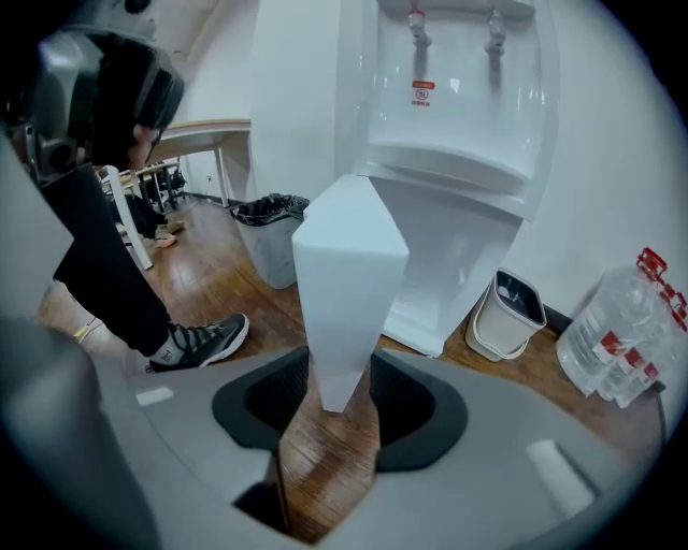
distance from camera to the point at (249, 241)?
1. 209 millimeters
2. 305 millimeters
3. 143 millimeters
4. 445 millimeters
4
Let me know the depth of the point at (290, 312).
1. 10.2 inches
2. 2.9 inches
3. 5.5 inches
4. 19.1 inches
4
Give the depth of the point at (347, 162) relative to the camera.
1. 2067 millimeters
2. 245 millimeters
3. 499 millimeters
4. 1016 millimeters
3
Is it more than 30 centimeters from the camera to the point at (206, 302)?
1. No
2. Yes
2
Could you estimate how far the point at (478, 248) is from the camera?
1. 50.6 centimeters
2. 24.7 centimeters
2
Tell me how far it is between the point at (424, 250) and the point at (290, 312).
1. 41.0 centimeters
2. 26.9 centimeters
1
